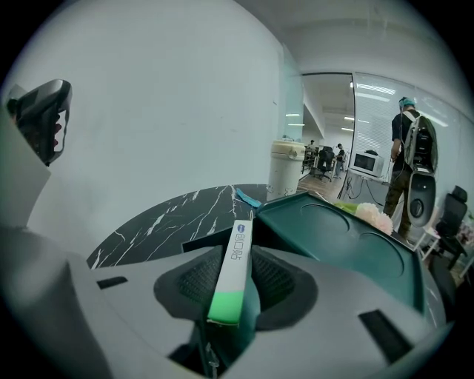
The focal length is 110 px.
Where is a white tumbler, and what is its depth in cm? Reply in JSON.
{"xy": [286, 154], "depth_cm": 23.9}
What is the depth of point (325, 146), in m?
2.964
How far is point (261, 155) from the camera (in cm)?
114.4
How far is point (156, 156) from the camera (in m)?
0.491
